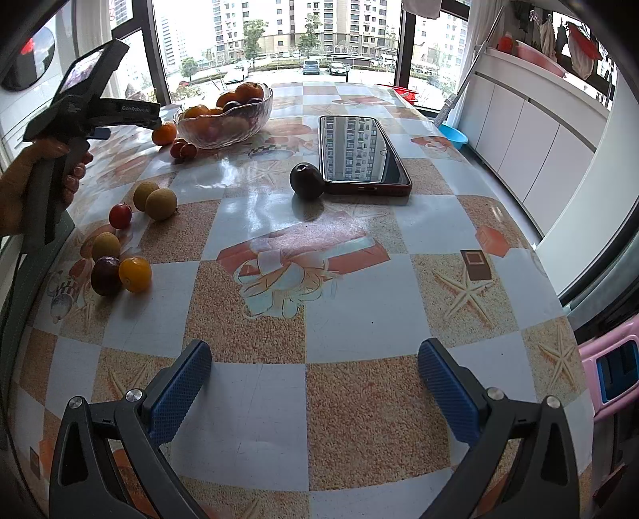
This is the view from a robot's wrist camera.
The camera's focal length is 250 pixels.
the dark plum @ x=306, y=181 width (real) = 2.3 centimeters.
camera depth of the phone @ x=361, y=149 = 20.6 centimeters.
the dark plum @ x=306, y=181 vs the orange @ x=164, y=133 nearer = The dark plum.
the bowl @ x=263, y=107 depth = 21.6 centimeters.
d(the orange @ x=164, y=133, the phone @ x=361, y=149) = 25.9 centimeters.
